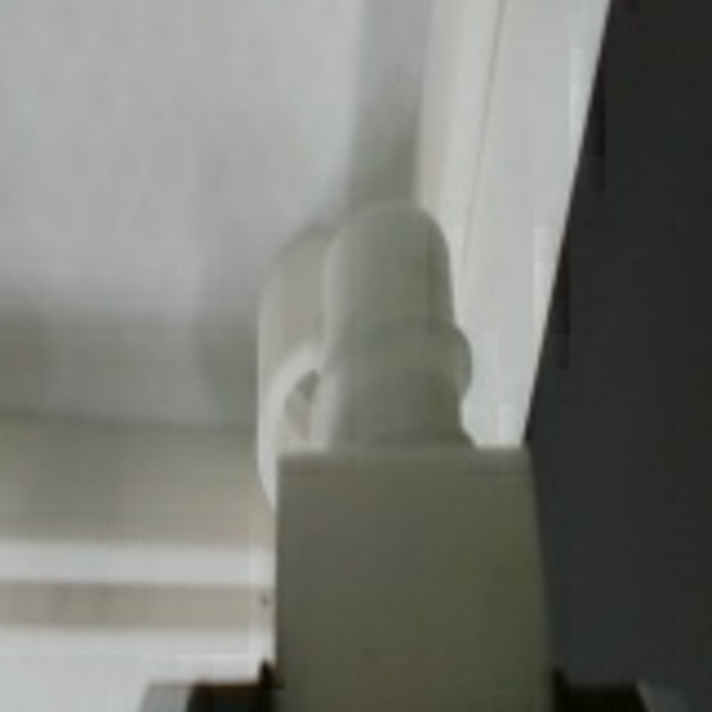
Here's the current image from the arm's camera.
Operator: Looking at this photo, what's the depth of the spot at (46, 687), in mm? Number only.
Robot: 163
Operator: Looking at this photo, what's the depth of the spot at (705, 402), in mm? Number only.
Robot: 197
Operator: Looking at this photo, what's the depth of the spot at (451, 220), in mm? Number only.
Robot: 139
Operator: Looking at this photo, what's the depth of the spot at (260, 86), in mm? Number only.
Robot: 145
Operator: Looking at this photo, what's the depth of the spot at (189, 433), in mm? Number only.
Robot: 167
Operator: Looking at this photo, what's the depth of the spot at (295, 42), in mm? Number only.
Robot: 143
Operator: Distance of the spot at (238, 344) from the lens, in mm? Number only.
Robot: 164
